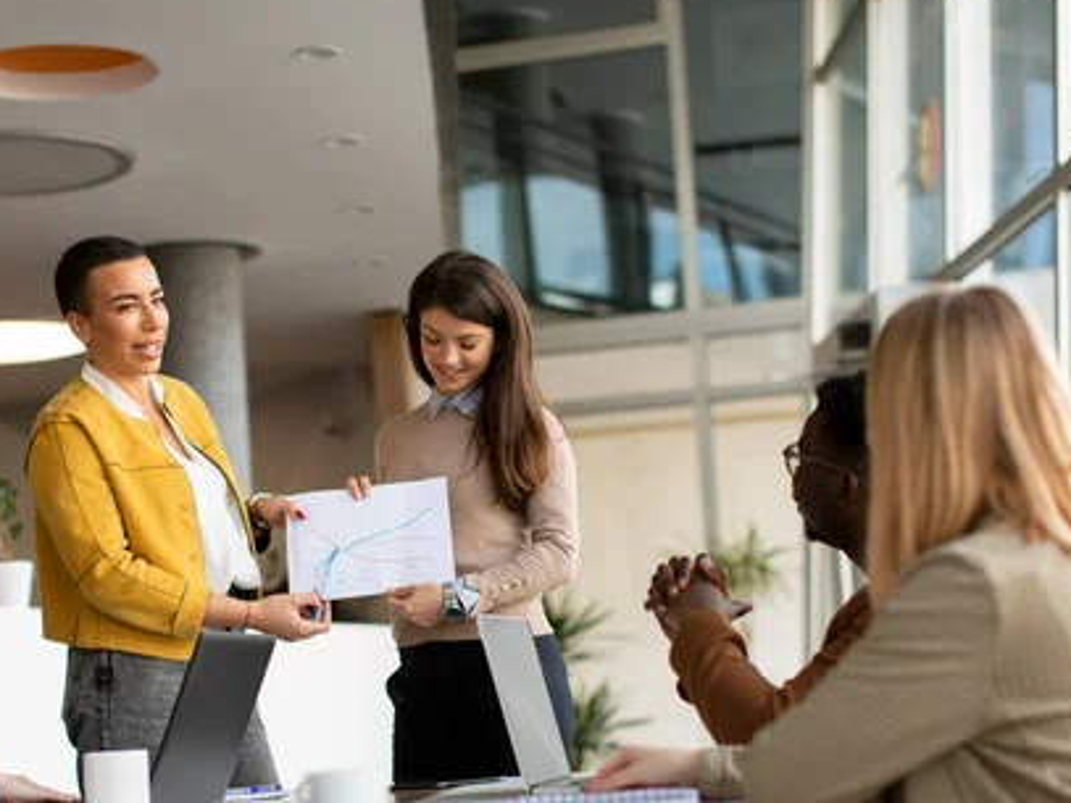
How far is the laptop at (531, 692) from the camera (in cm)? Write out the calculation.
Edges: (501, 616), (549, 784)
Physical size ≈ 24.1 cm
Size in the image = √((549 − 501)² + (784 − 616)²) = 175 px
Focal length ≈ 1960 px
Distance from the camera = focal length × physical size ÷ size in the image = 1960 × 24.1 ÷ 175 = 269.9 cm
